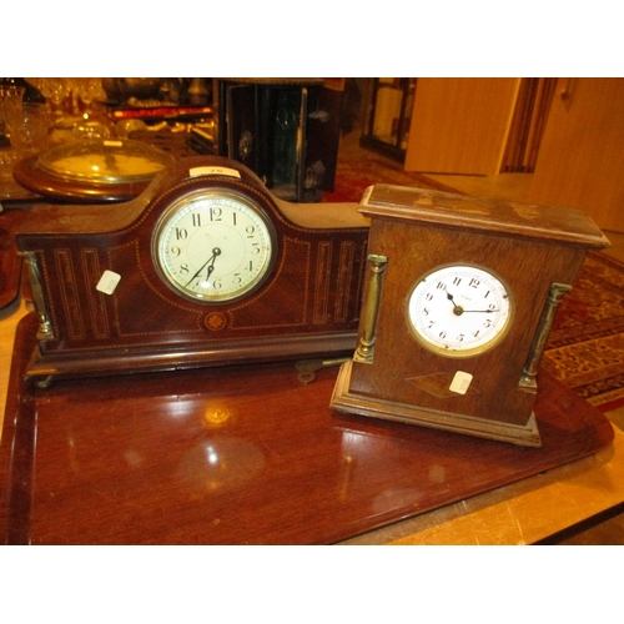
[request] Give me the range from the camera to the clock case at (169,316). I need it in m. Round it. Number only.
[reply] 0.62
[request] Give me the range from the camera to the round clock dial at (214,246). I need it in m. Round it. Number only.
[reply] 0.59
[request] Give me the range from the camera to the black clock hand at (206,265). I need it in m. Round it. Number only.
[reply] 0.60
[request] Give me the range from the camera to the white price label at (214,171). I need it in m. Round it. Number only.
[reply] 0.57
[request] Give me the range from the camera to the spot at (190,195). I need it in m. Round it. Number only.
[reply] 0.57
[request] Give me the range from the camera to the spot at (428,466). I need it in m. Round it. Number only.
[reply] 0.56
